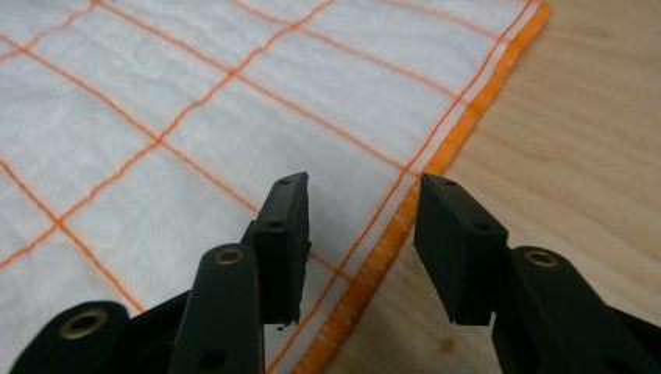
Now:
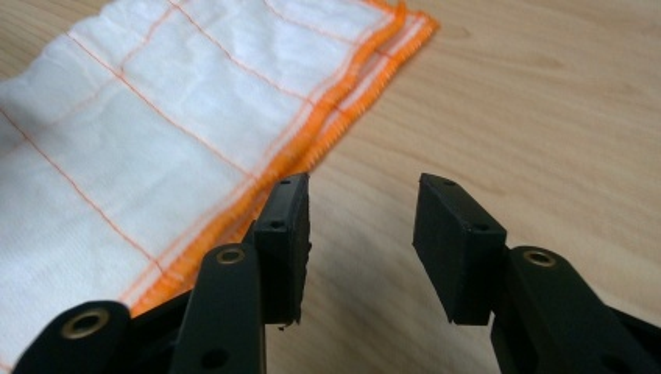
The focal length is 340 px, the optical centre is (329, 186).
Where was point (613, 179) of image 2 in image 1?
out of view
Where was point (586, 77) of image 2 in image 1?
[638, 48]
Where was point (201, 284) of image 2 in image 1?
on the gripper
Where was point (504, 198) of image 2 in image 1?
[547, 165]
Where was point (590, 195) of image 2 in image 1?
[639, 166]
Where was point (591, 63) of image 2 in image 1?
[644, 33]
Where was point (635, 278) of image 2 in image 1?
out of view
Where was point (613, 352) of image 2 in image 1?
on the gripper
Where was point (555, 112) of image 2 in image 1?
[603, 83]
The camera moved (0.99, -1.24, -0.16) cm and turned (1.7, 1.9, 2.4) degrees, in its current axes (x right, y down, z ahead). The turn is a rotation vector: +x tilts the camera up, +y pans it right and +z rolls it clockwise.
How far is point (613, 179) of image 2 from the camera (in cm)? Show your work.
Same point in image 1: out of view, so can't triangulate
Depth by eye ≈ 13.9 cm
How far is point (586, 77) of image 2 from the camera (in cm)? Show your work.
Same point in image 1: (638, 48)
Lens distortion: small
Corrected for the turn = (638, 48) rotated by (-1.7, -1.9, -2.4) degrees = (609, 51)
Disparity in y = 51 - 77 = -26 px
Pixels from centre = 51 - 186 = -135 px
Depth = (focal length · move down - pixels from centre · move ahead) / disparity = (340 · (-1.24) - (-135) · (-0.16)) / (-26) = (-421.6 - 21.6) / (-26) = -443.2 / (-26) = 17.0 cm
